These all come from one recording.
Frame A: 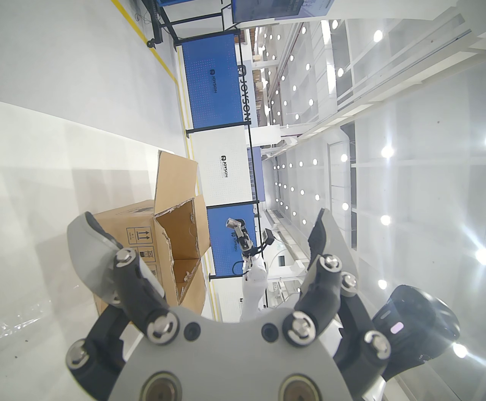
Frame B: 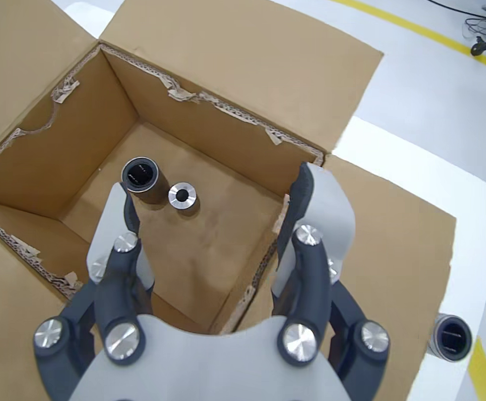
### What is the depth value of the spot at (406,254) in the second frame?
0.20 m

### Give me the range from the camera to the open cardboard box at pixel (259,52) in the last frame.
0.23 m

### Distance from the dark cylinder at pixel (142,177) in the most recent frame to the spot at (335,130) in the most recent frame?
0.25 m

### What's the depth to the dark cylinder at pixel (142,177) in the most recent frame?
0.31 m

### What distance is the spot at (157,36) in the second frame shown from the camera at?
0.24 m

